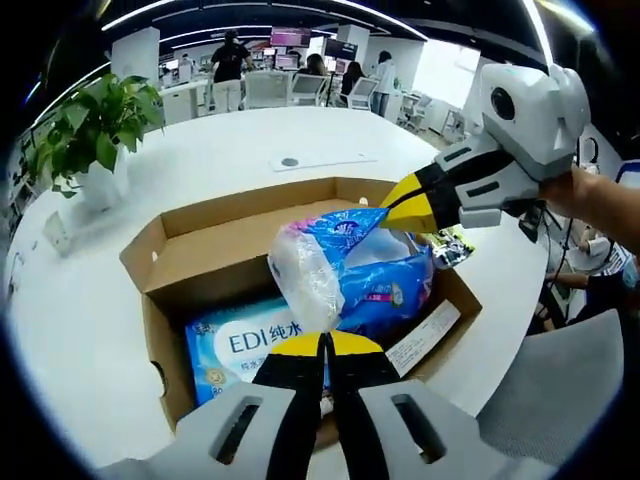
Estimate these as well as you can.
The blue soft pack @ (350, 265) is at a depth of 13.3 cm.
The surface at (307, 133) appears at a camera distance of 62.8 cm.
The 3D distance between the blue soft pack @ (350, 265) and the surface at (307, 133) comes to 61.5 cm.
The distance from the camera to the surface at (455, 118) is 351.0 cm.
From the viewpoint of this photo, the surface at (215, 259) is 17.7 cm away.
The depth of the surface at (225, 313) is 19.0 cm.
